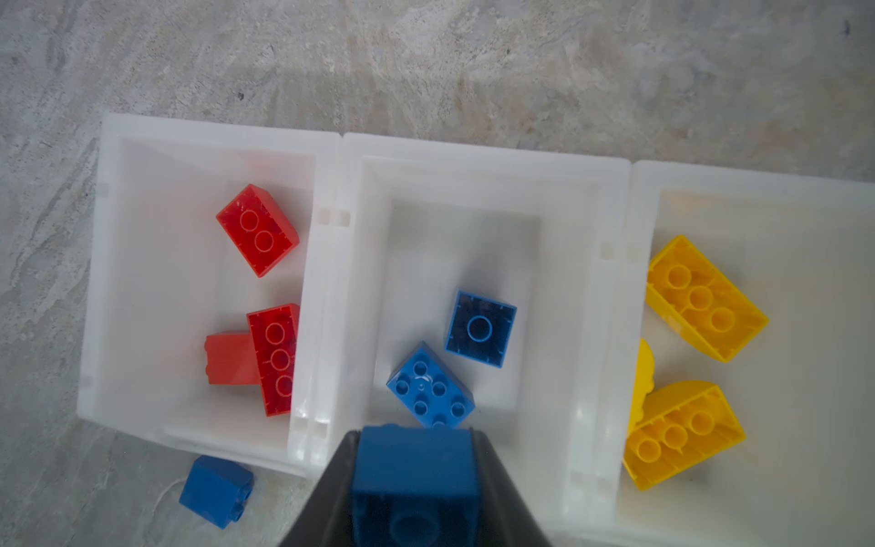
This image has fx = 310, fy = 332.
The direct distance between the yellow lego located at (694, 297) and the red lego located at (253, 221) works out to 0.272m.
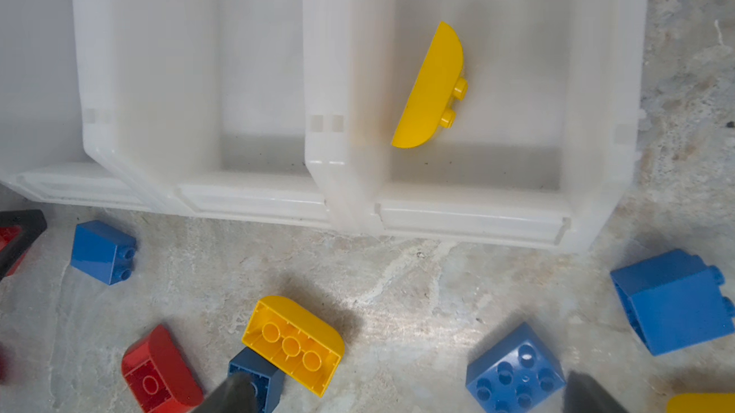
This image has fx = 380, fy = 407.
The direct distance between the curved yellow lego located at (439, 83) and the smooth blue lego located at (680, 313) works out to 0.159m.
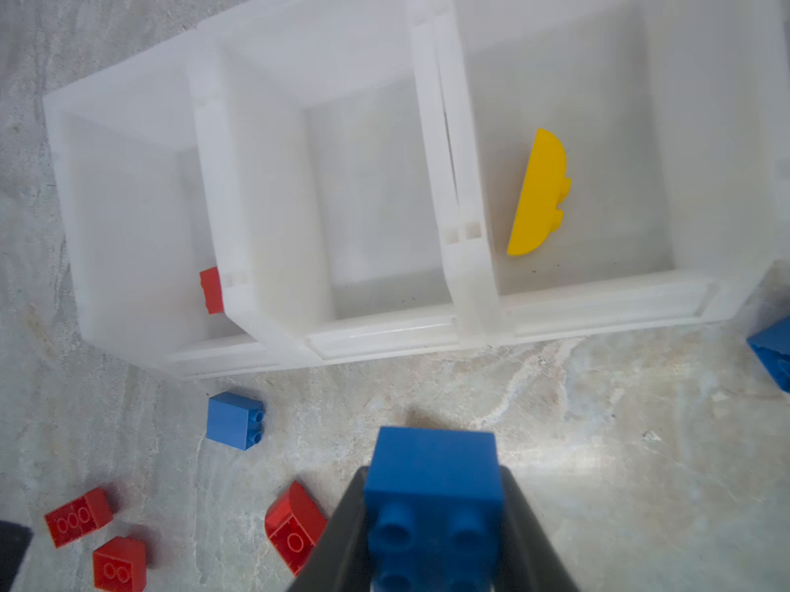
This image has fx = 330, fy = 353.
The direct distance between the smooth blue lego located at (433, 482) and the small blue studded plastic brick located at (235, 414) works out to 0.241m.
